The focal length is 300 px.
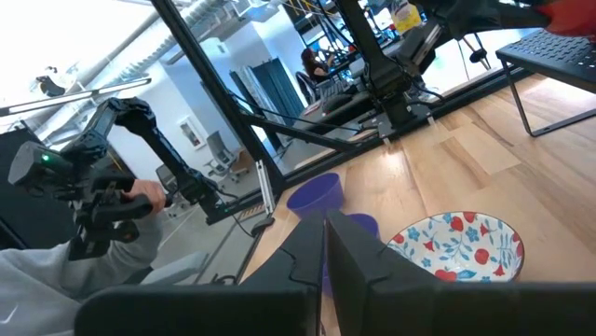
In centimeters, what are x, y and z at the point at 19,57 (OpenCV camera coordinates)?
(-303.1, -123.5, 327.9)

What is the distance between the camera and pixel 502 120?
521mm

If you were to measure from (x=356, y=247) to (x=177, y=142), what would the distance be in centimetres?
466.9

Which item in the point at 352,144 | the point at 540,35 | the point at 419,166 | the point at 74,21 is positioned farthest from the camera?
the point at 74,21

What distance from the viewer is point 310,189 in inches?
25.52

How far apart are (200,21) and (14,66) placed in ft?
6.930

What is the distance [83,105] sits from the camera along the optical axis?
3.894 metres

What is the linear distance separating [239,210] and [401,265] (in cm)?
86.0

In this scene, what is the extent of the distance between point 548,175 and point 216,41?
4.397 meters

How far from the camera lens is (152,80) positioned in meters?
4.251

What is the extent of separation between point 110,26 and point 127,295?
458.9 centimetres

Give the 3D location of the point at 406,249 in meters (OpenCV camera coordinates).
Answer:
(0.113, 0.081, 0.310)

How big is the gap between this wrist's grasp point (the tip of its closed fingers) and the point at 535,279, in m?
0.256

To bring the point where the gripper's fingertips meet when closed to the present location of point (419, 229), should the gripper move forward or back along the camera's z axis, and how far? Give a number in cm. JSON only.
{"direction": "forward", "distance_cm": 20.4}

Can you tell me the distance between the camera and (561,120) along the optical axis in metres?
0.429

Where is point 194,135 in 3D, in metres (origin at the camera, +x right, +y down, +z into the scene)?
(-1.497, -0.507, 4.411)

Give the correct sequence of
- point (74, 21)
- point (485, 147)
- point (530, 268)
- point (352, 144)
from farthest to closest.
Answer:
point (74, 21) → point (352, 144) → point (485, 147) → point (530, 268)

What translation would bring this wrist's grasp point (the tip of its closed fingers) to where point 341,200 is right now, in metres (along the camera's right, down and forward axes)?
(0.073, 0.037, 0.461)

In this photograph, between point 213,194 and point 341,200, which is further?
point 213,194

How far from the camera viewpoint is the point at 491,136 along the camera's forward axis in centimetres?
49.7

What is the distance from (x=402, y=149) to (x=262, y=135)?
1.276 feet

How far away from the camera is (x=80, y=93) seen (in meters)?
3.835

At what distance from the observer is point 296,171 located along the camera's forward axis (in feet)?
2.850

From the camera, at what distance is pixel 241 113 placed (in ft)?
2.470

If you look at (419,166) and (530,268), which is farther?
(419,166)

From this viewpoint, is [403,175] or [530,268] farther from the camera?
[403,175]

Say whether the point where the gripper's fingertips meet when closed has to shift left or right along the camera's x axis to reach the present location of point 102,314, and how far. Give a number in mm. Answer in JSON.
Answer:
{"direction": "left", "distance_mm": 33}
